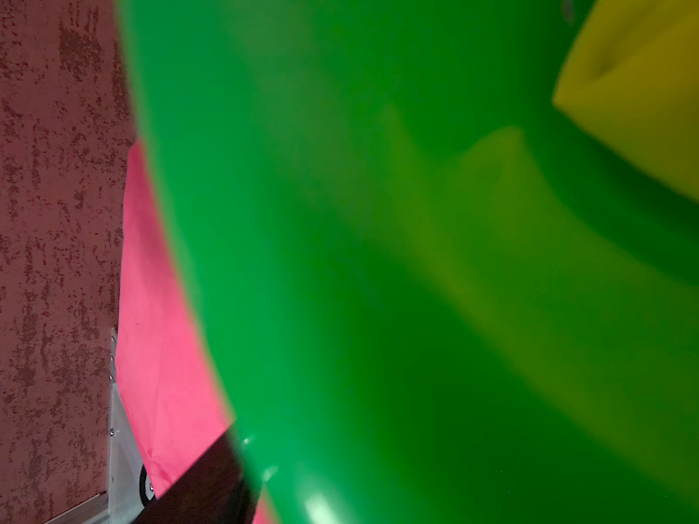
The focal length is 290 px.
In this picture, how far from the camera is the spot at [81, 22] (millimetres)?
around 324 mm
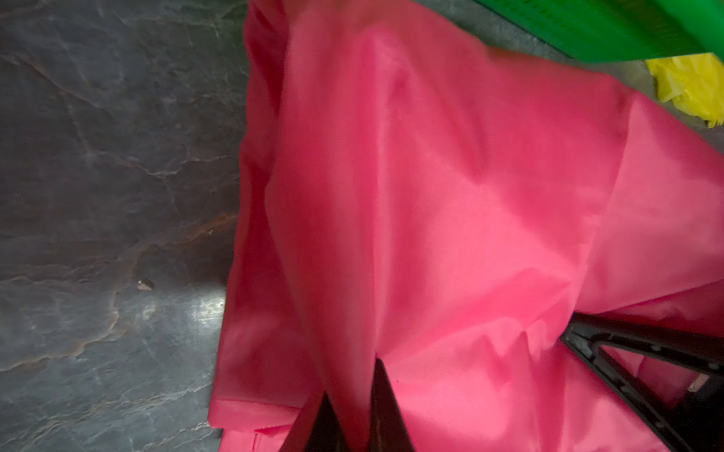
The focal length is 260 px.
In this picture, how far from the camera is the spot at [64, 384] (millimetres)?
around 120 mm
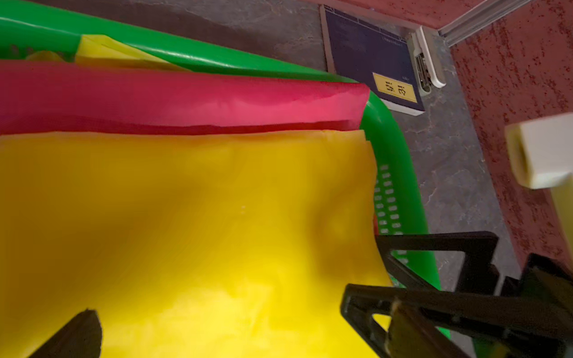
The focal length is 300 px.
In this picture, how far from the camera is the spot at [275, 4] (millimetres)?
around 381 mm
